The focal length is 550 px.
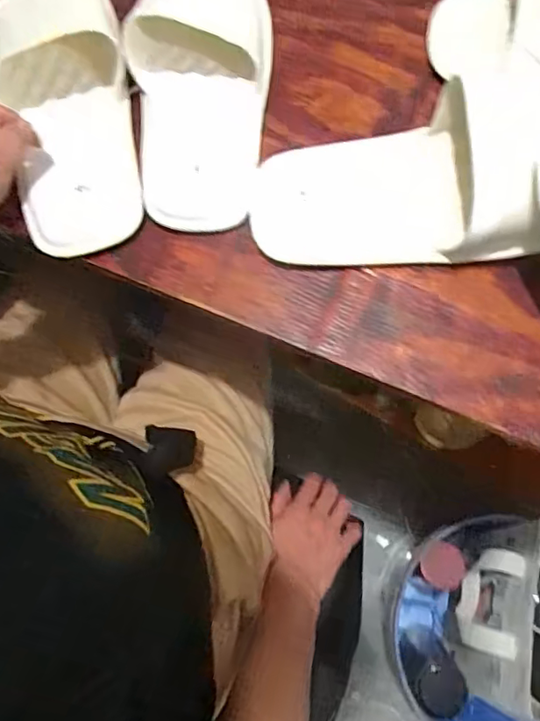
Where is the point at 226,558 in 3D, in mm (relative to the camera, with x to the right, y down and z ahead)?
(-33, 156, 447)

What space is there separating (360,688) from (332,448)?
387mm

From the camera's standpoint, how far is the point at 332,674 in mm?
613

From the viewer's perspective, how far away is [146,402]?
0.552 m

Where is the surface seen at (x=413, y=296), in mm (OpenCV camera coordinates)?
(97, -43, 366)

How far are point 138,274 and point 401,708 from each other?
2.701ft

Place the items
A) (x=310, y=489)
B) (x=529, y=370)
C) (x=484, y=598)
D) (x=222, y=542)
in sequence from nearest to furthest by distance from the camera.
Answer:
(x=529, y=370) → (x=222, y=542) → (x=310, y=489) → (x=484, y=598)

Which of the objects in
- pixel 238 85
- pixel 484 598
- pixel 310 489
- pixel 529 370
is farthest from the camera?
pixel 484 598

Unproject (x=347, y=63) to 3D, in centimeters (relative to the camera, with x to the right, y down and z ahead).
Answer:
(6.1, -23.2, 42.5)

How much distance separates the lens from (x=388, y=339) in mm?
360

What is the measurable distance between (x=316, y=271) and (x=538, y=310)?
0.151 metres

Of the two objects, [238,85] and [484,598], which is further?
[484,598]

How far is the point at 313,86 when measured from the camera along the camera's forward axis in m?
0.422

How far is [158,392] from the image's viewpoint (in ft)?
1.803

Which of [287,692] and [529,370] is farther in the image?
[287,692]

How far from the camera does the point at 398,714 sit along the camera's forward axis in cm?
86.4

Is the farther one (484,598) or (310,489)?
(484,598)

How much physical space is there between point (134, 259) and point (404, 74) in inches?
9.83

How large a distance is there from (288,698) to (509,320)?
33.6 cm

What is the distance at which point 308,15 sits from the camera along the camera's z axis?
43.9cm

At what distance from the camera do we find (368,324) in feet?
1.198

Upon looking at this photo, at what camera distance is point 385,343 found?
1.180 feet

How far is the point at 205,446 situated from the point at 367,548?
0.559 m
